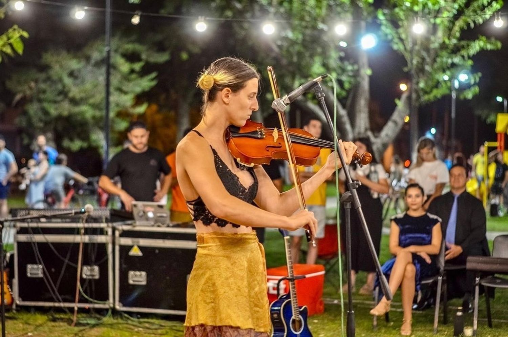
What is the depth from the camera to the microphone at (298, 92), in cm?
340.8
